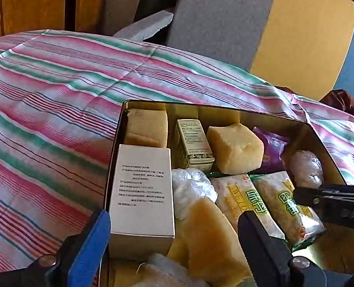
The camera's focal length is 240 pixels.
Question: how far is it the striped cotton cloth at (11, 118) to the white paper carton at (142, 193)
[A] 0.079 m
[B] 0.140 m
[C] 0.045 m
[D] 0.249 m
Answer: [D] 0.249 m

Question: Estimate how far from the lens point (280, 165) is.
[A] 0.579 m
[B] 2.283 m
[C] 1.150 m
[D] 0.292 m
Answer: [D] 0.292 m

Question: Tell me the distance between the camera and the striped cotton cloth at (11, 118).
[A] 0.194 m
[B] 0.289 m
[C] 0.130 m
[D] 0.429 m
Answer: [B] 0.289 m

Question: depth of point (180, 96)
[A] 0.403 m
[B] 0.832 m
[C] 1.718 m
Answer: [A] 0.403 m

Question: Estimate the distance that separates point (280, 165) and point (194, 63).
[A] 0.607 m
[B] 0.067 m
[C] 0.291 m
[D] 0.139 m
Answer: [C] 0.291 m

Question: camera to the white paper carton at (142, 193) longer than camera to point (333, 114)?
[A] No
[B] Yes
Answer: [A] No

